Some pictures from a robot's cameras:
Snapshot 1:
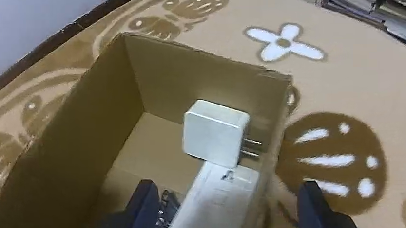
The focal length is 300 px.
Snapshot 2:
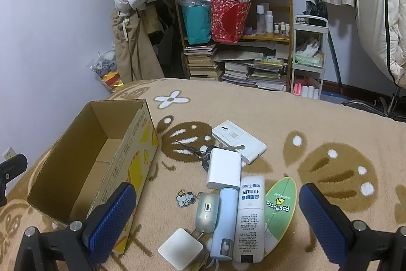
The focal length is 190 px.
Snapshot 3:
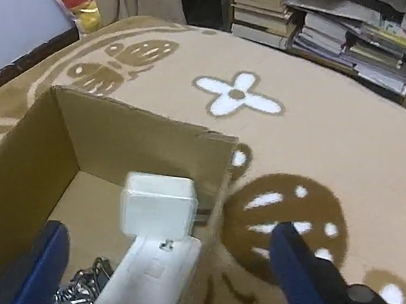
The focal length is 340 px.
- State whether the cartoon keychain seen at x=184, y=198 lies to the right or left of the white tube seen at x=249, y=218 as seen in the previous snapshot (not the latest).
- Left.
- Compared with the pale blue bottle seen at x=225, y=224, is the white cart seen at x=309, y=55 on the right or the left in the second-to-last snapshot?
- Right.
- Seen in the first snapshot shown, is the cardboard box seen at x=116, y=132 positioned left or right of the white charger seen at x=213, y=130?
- Left.
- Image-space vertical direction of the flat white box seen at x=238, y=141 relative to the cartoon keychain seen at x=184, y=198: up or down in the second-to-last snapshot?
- Up.
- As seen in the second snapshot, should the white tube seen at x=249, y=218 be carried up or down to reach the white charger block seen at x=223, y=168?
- Up.
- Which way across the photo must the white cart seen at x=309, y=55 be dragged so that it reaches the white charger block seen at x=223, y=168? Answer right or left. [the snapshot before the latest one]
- Left.
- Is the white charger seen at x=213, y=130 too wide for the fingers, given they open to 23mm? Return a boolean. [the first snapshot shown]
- True
